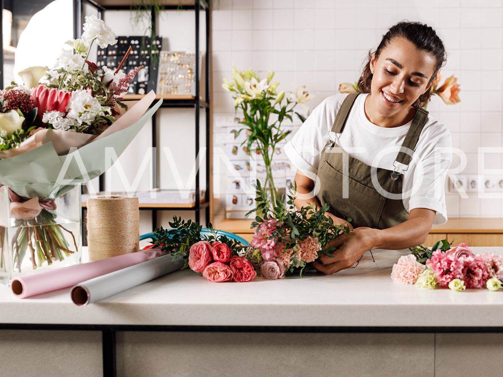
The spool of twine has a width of 0.14m.
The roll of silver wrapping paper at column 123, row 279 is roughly 0.05m across.
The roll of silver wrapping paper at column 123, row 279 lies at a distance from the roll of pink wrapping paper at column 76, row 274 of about 0.12m.
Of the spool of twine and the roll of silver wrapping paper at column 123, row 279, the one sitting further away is the spool of twine.
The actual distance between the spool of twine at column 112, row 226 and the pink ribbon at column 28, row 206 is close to 0.21m.
